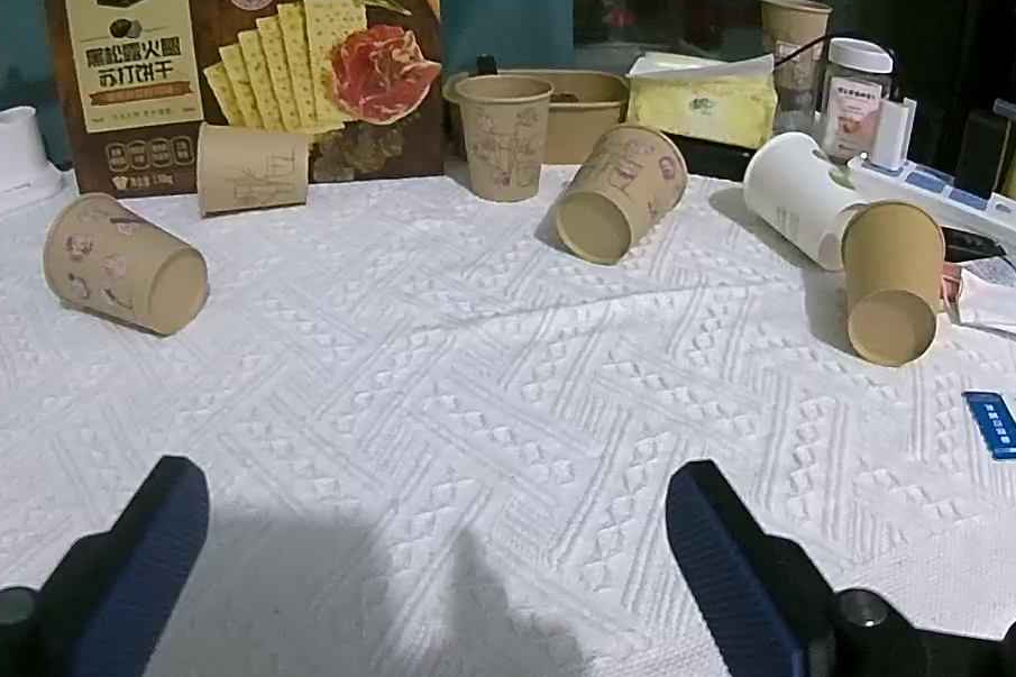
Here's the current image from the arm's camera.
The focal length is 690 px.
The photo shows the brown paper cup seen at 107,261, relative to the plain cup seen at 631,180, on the left.
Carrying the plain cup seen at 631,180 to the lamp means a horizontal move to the left in the frame.
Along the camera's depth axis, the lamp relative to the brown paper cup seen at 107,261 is farther.
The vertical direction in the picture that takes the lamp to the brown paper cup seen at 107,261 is down.
